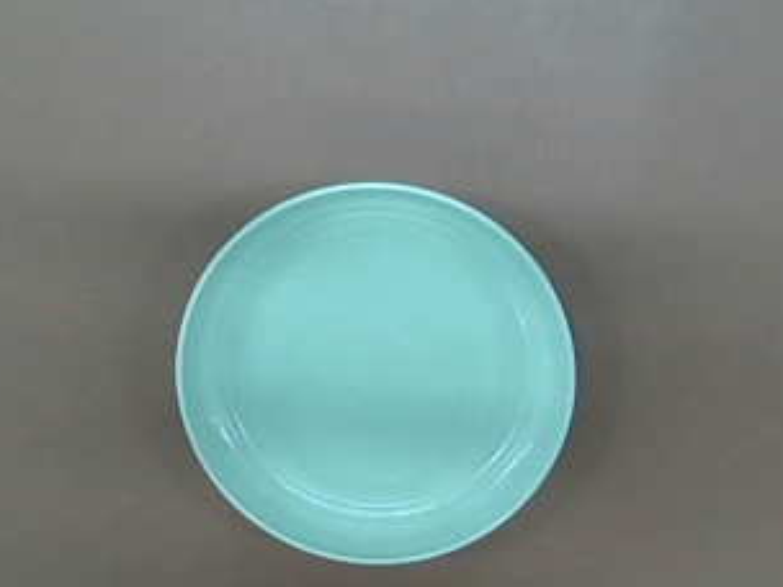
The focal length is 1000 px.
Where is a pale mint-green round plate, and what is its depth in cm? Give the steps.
Location: (377, 356)
Edge pixels: (176, 373), (575, 373)
Size in pixels = 575 - 176 = 399 px
Physical size ≈ 19.8 cm
Distance = focal length * physical size / size in pixels = 1000 * 19.8 / 399 = 49.6 cm
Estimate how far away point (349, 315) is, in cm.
50.8
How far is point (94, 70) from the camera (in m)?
0.489
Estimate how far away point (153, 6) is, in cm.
48.0
